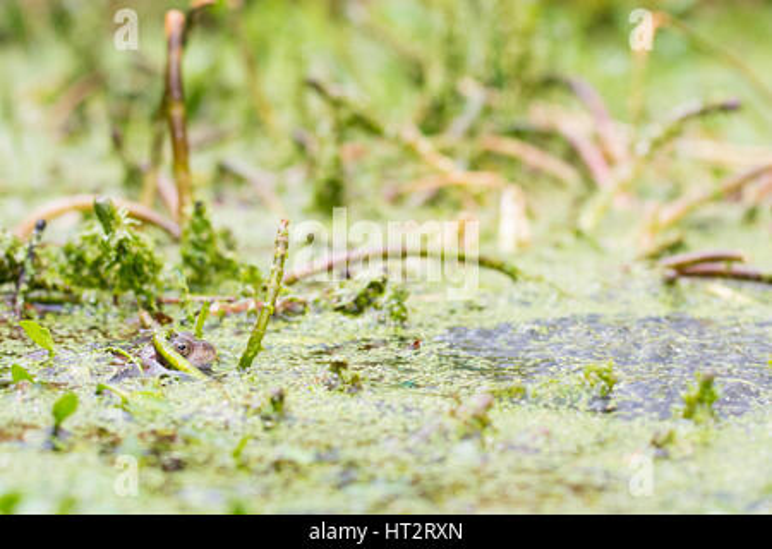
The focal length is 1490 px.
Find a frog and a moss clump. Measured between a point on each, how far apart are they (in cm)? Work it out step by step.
Frog: pixel (182, 347), depth ≈ 85.1 cm
Moss clump: pixel (114, 258), depth ≈ 93.0 cm
Difference in the image plane ≈ 7.5 cm
Depth difference = 93.0 − 85.1 = 7.9 cm
Total distance = √(difference in the image plane² + depth difference²) = √(7.5² + 7.9²) = 10.9 cm
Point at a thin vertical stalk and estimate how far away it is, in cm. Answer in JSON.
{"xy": [177, 112], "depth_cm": 108.4}
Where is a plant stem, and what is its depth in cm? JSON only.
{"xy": [397, 254], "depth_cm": 100.3}
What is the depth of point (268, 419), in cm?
77.6
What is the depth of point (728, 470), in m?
0.732
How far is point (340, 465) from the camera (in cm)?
73.7
